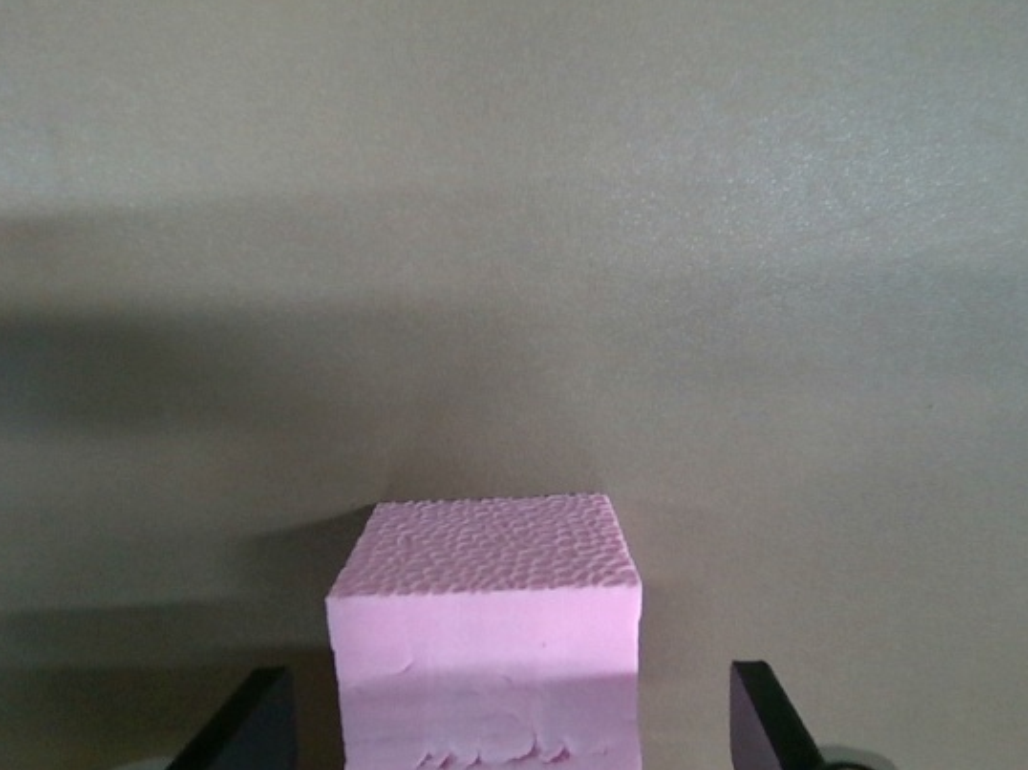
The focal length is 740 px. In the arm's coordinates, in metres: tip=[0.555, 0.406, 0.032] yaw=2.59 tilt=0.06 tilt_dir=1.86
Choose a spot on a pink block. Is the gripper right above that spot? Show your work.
Pink block: at (490, 673)
Spot straight below the gripper: (513, 677)
Gap right in the picture ≈ -0.004 m
Gap up in the picture ≈ 0.015 m
Picture right, in the arm's axes = (cos(yaw), sin(yaw)) = (cos(2.59), sin(2.59)) = (-0.852, 0.524)
Picture up, in the arm's axes = (-sin(yaw), cos(yaw)) = (-0.524, -0.852)
Move = gap right × picture right + gap up × picture up = -0.004 × (-0.852, 0.524) + 0.015 × (-0.524, -0.852) = (-0.004, -0.015) m
Target = tip + move = (0.555, 0.406) + (-0.004, -0.015) = (0.551, 0.391) m
Distance to move = √((-0.004)² + (-0.015)²) = 0.016 m
Lined up (within 0.02 m)? 0.016 < 0.02, so yes
